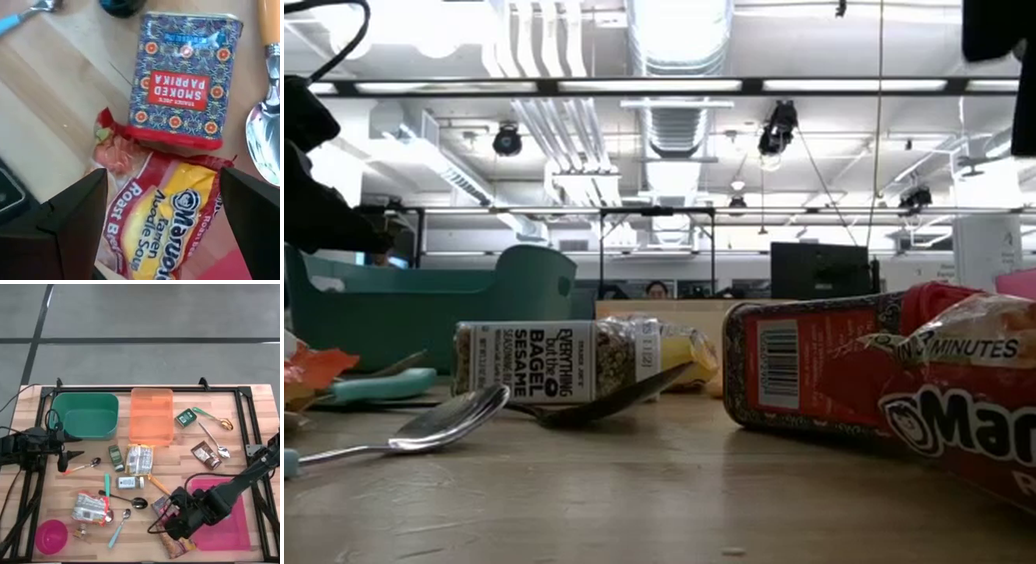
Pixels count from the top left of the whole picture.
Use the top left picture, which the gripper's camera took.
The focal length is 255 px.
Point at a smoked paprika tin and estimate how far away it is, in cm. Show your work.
Position in the image: (185, 74)
Endpoints: (135, 71), (230, 84)
Size in the image = sqrt((230 - 135)^2 + (84 - 71)^2) = 96 px
Real size: about 6.0 cm
Depth = focal length * real size / size in the image = 255 * 6.0 / 96 = 15.9 cm
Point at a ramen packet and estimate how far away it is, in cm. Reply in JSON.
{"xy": [165, 206], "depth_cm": 17.8}
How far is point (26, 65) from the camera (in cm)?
24.4
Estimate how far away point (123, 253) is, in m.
0.190
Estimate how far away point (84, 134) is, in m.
0.234
